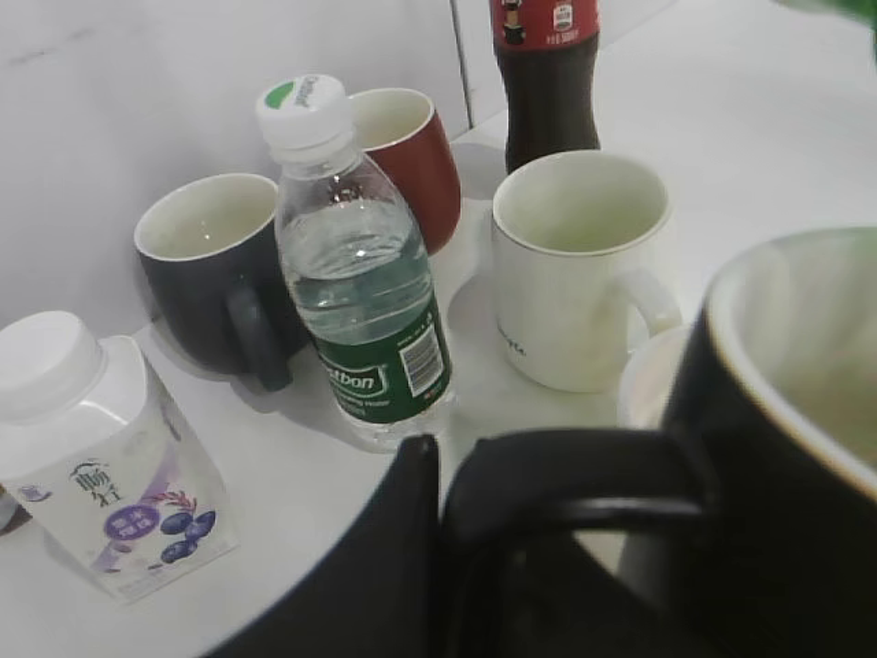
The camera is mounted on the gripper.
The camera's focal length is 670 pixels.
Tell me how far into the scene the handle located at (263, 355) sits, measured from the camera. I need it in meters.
0.326
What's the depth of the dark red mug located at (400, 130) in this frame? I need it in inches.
17.3
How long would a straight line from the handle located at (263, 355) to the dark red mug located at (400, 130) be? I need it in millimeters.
189
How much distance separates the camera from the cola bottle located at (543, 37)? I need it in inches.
14.7
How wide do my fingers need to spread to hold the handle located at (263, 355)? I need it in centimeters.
1.6
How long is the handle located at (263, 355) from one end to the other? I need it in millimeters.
55
